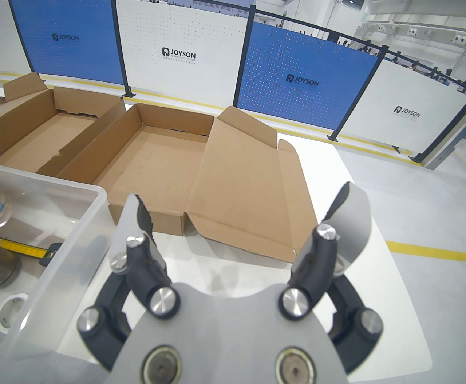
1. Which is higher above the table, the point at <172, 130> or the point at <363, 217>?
The point at <363, 217>.
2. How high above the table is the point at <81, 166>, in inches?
Around 1.8 inches.
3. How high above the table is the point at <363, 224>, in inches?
Around 9.0 inches.
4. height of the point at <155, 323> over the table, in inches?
Around 8.6 inches.
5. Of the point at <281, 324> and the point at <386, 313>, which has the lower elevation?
The point at <386, 313>.
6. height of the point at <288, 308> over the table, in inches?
Around 9.0 inches.
